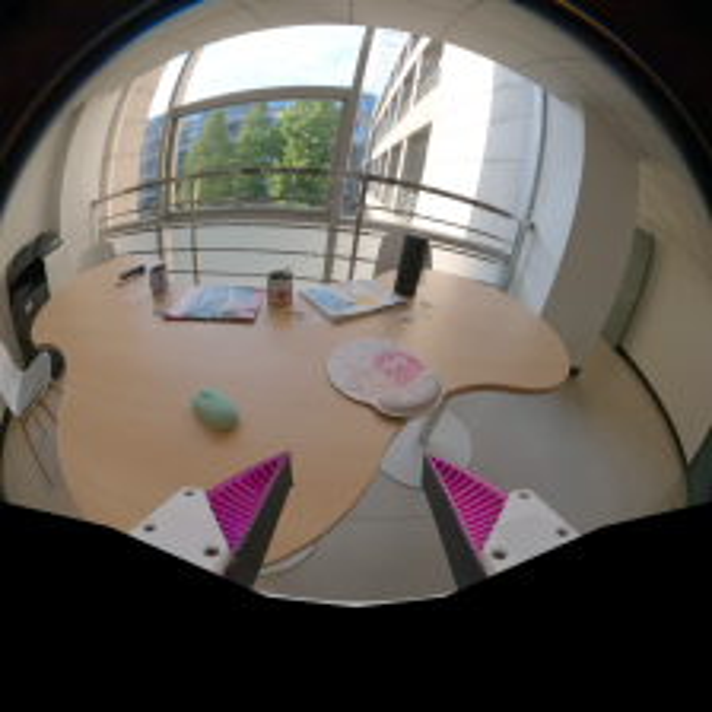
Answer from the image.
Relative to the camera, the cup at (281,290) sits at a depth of 71.5 centimeters.
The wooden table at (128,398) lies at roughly 40.0 centimeters from the camera.
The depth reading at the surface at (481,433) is 148.2 centimeters.
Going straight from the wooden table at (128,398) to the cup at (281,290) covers 47.6 centimeters.
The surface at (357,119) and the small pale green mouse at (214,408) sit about 202.1 centimeters from each other.
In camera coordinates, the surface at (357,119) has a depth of 140.6 centimeters.
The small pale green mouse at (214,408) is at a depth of 39.7 centimeters.
